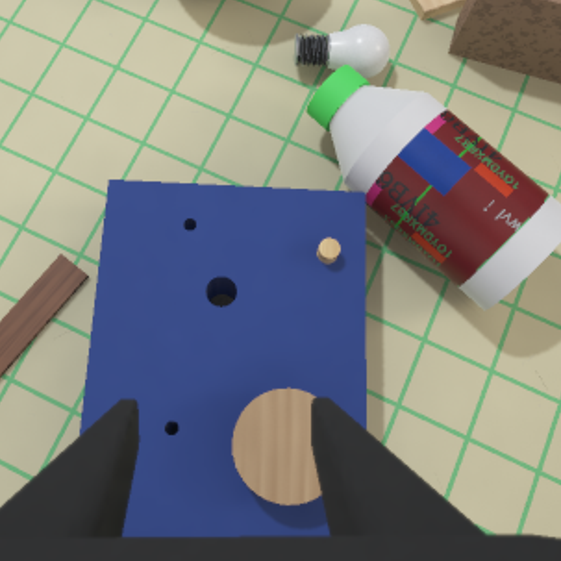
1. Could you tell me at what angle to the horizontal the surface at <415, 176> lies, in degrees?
34
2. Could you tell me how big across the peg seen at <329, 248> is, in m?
0.01
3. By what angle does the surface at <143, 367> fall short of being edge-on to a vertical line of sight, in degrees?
90
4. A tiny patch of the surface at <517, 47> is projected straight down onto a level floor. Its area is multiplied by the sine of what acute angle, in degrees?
0
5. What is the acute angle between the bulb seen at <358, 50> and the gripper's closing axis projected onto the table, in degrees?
3
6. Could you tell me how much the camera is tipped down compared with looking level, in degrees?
75
